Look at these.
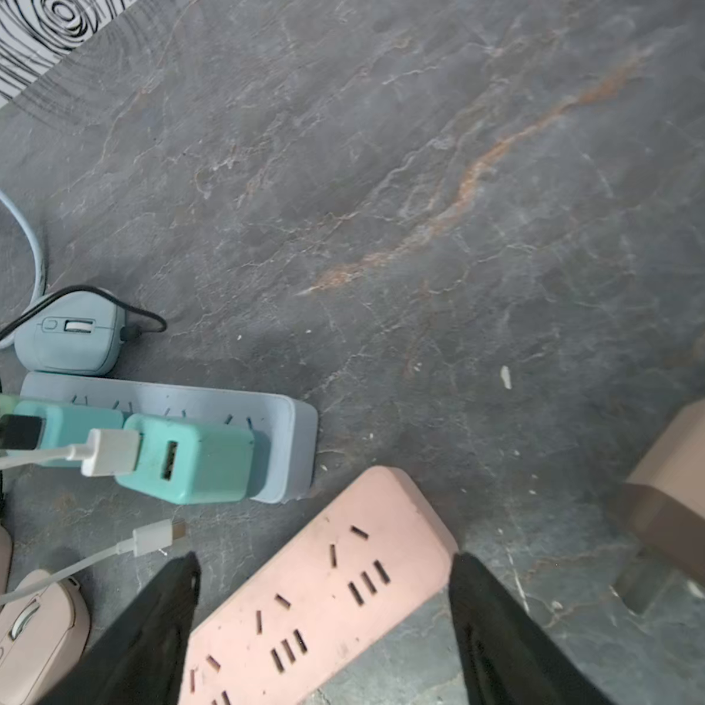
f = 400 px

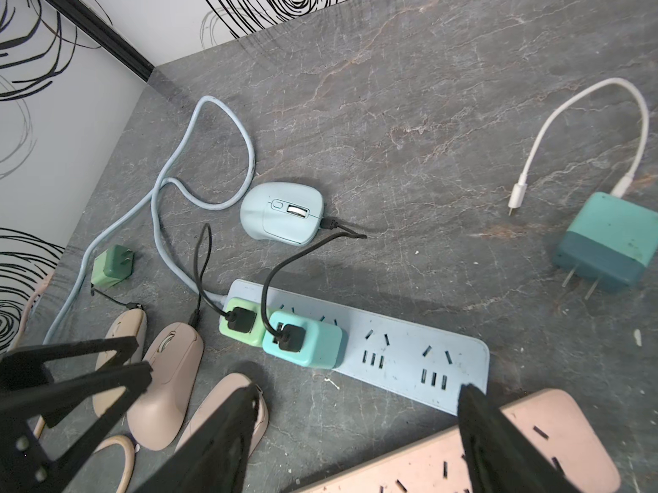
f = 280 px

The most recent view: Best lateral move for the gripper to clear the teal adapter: left.
